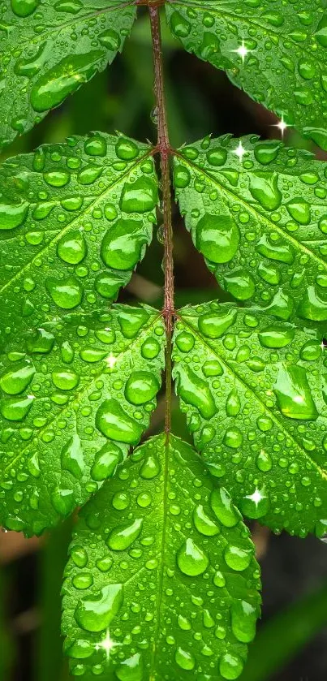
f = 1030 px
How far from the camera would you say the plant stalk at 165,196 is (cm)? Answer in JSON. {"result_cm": 11.2}
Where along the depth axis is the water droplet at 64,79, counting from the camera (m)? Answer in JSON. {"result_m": 0.111}
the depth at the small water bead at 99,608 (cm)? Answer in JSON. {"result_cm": 10.3}
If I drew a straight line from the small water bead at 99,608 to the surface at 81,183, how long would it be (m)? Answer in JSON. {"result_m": 0.044}
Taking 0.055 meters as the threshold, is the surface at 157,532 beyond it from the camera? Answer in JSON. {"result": true}
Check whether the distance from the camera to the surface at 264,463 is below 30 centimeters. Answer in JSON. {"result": true}
